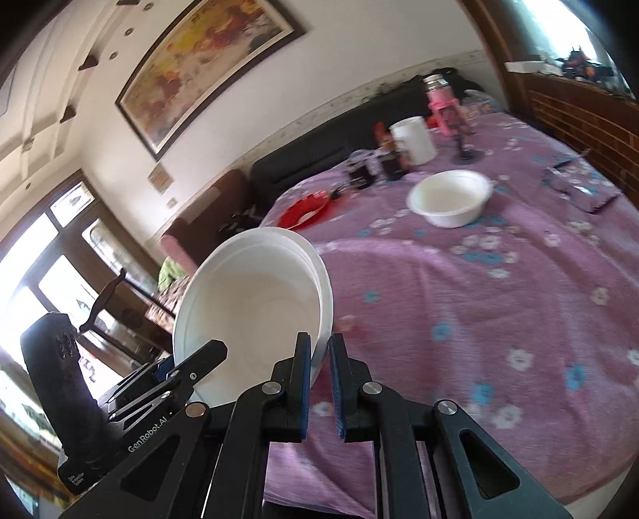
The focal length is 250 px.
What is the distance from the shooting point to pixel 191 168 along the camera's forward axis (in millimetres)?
2042

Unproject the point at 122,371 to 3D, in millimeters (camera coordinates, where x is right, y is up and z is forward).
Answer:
(-2400, -1181, 2173)

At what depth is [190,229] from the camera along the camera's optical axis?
4.625 feet

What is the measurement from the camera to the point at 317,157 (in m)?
1.579

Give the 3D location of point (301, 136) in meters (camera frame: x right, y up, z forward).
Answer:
(-0.108, 1.045, 1.631)

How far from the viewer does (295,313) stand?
0.171 meters

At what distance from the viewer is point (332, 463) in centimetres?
17.4

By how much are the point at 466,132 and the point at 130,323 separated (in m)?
1.342

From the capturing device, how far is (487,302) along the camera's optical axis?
21.4 cm

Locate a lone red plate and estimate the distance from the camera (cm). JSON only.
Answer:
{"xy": [303, 210], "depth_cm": 65.7}

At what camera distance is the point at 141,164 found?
6.649 ft

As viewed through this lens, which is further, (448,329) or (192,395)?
(448,329)

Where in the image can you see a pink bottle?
(443, 106)

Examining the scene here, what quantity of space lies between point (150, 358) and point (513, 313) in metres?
3.273

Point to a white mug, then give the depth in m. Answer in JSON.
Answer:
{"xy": [413, 140], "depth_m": 0.473}

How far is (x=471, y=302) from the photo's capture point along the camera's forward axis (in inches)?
8.87

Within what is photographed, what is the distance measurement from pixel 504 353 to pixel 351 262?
269 millimetres

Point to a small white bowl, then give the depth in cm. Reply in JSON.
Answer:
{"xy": [451, 200], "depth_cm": 34.2}

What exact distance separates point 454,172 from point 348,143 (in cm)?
131.0

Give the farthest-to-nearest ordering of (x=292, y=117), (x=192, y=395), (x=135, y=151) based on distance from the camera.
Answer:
(x=135, y=151), (x=292, y=117), (x=192, y=395)

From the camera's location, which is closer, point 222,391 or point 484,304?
point 222,391
